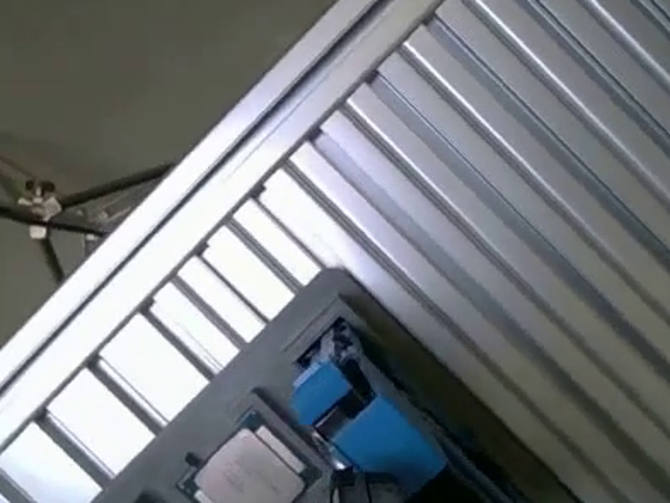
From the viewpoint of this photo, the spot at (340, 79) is 343mm away.
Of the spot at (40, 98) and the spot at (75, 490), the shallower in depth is the spot at (75, 490).
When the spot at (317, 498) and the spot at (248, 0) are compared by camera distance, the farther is the spot at (248, 0).
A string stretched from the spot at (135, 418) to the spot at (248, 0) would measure 945mm.
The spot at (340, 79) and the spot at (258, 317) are 126mm apart.
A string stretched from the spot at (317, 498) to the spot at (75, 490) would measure 124mm.
